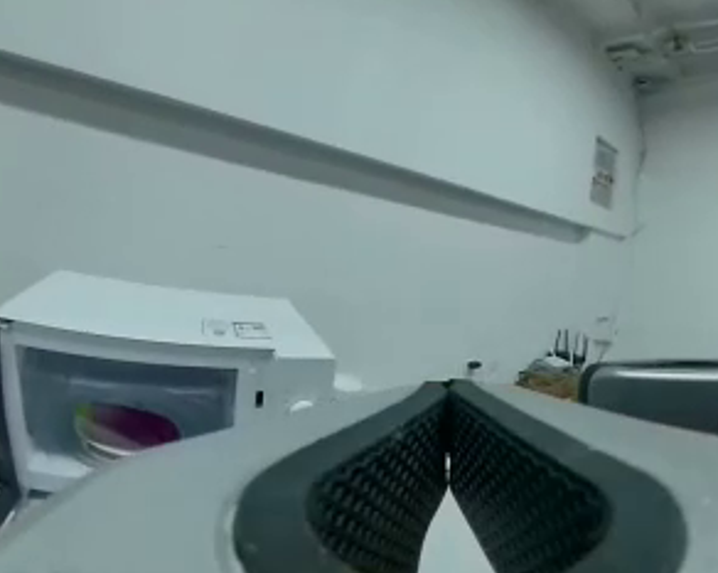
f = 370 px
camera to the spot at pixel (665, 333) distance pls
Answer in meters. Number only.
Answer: 2.64
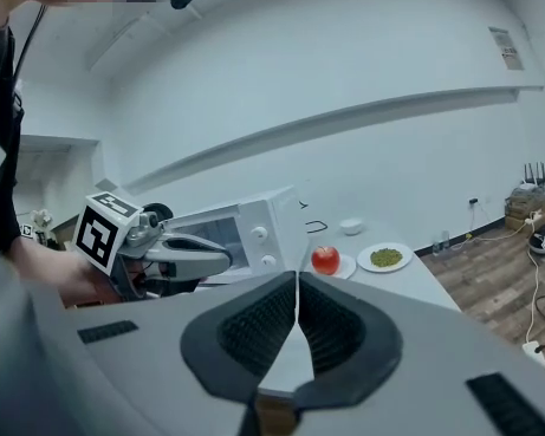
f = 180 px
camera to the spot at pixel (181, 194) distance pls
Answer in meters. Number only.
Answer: 1.91
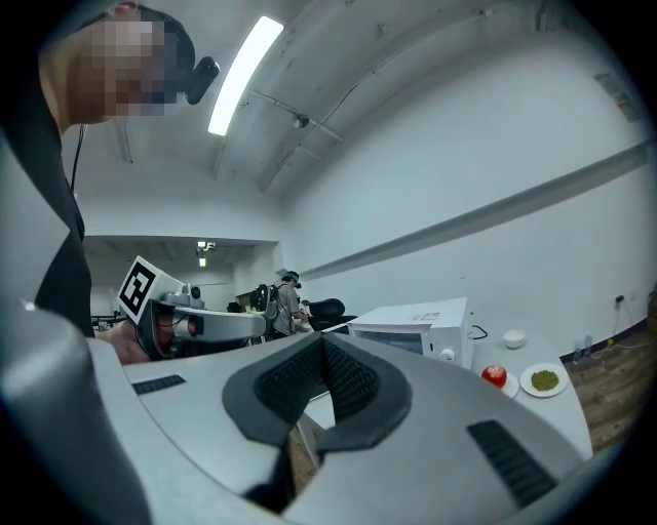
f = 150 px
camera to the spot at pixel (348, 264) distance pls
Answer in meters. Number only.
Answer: 2.01
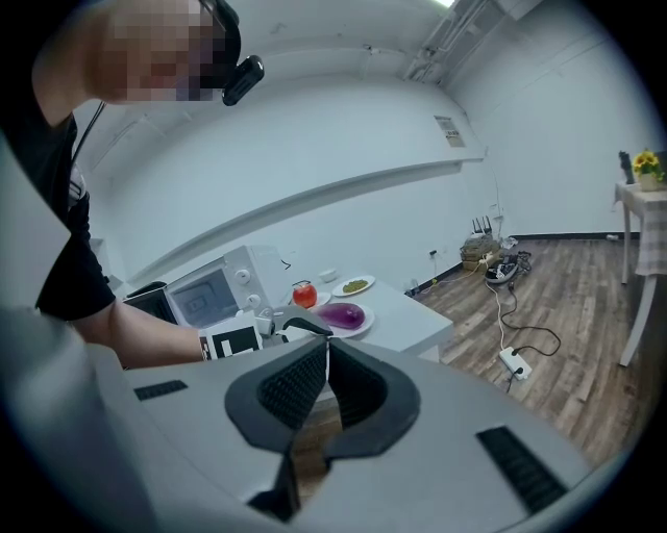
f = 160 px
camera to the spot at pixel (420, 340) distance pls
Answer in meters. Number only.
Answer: 0.19
